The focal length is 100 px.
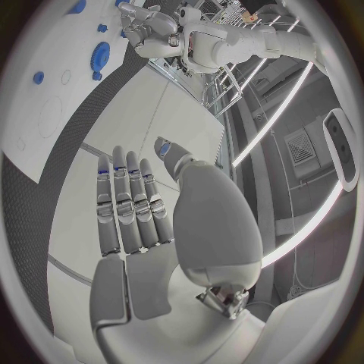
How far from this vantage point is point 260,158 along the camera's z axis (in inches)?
76.06

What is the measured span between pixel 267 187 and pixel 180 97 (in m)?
2.17

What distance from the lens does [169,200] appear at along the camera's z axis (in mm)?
1083

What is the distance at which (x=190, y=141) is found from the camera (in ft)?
3.56

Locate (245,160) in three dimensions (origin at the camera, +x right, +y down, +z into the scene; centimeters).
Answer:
(166.8, -43.4, 222.0)

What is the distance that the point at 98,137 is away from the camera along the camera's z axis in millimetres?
711

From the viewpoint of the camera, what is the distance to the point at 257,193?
1.84 m

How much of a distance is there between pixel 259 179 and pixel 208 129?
5.561ft

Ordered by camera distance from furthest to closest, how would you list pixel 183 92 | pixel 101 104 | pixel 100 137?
pixel 183 92 > pixel 100 137 > pixel 101 104

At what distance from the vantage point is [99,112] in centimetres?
27.3

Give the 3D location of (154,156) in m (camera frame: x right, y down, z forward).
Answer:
(-0.241, -0.202, 0.986)

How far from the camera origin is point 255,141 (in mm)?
1484

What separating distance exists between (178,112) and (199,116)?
0.841 ft

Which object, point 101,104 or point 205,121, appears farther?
point 205,121

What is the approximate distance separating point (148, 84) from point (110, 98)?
789mm

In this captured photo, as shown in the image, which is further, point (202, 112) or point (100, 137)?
point (202, 112)

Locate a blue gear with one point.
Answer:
(100, 56)

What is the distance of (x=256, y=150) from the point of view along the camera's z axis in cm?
203.4
